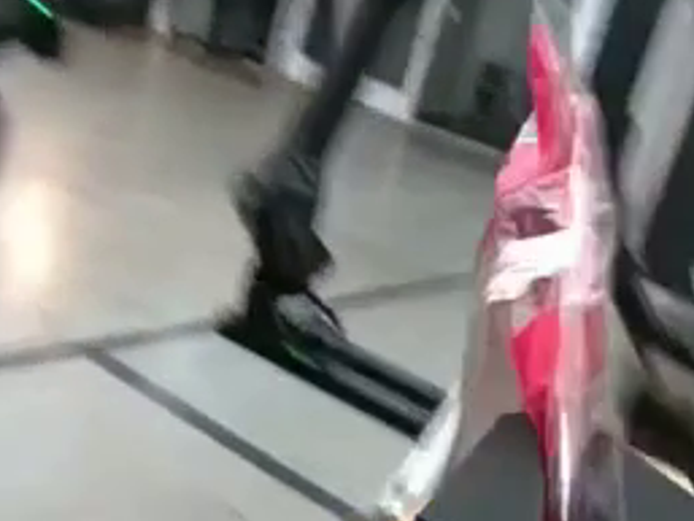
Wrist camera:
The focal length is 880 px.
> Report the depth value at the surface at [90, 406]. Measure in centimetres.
Approx. 234.8 centimetres.
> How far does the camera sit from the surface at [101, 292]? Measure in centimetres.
Approx. 300.4 centimetres.
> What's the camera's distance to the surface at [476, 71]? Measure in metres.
Approx. 5.343 metres.
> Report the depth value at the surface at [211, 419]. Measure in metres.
Approx. 2.411 metres.
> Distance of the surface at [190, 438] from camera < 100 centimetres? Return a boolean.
False
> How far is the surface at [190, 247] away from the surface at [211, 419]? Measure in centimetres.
Approx. 130.4 centimetres.
